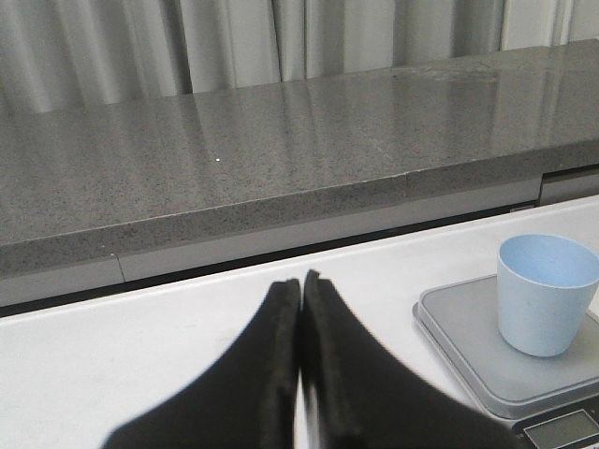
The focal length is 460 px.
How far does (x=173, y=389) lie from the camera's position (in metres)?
0.434

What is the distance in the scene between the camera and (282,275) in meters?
0.578

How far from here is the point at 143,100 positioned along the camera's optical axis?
107.9 cm

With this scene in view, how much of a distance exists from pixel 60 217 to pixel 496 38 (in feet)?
3.730

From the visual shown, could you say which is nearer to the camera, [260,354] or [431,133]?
[260,354]

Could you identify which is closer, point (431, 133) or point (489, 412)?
point (489, 412)

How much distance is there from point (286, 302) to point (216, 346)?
1.318 ft

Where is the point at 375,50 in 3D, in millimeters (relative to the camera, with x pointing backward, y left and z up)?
(-1172, -192, 389)

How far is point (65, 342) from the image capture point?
1.647ft

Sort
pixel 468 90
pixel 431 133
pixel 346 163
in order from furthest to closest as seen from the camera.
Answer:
pixel 468 90 > pixel 431 133 > pixel 346 163

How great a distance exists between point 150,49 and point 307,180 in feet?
2.069

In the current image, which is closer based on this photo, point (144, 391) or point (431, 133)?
point (144, 391)

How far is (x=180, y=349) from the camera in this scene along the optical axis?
0.479m

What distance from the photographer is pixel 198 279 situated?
22.98 inches

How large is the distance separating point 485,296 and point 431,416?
43.5cm

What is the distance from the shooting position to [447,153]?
0.633 metres

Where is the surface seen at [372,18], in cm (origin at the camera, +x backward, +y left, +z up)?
(-113.3, -17.8, 45.6)

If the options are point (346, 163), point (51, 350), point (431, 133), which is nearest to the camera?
point (51, 350)

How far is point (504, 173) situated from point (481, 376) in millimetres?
336

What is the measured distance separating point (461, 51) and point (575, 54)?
0.874 feet

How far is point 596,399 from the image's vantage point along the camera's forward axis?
365 millimetres

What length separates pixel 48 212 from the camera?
22.61 inches

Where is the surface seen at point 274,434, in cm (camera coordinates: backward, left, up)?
(-6.3, 0.3, -3.1)
